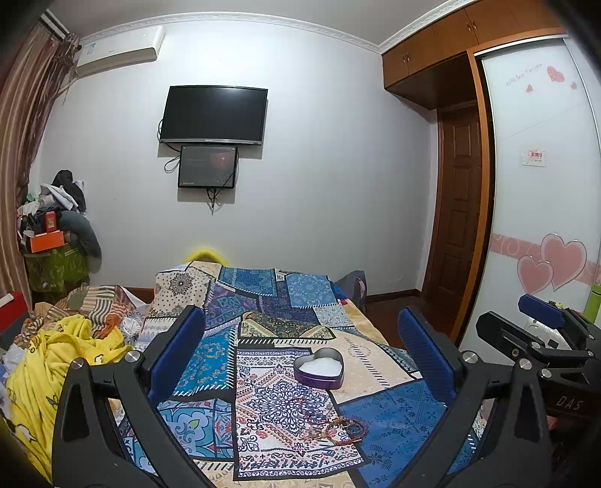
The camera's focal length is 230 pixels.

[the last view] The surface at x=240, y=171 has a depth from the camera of 1.52 m.
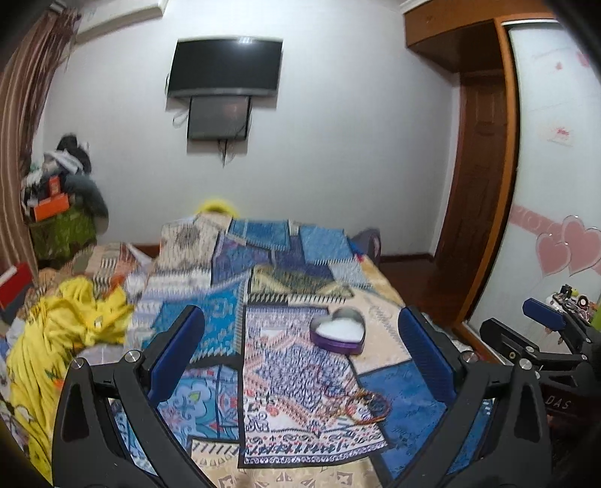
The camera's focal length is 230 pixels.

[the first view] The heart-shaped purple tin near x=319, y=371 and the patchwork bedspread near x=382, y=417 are 0.16 m apart.
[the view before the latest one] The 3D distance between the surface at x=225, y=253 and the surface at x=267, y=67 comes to 1.47 m.
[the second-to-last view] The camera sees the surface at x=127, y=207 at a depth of 1.30 m.
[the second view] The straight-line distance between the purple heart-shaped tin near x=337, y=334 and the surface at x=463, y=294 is 1.86 m.
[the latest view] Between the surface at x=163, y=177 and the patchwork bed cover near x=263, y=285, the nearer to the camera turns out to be the patchwork bed cover near x=263, y=285.
